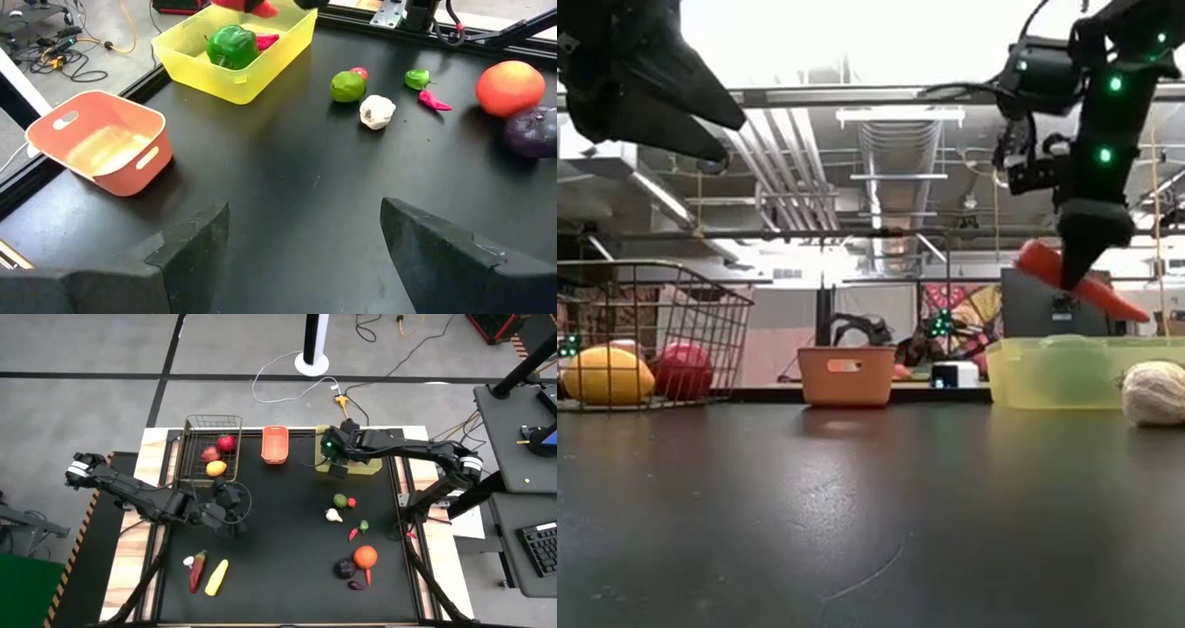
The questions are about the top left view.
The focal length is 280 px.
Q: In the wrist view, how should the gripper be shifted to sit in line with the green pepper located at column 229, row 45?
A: left: 9.1 cm; up: 7.2 cm
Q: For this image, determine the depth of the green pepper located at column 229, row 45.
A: 43.5 cm
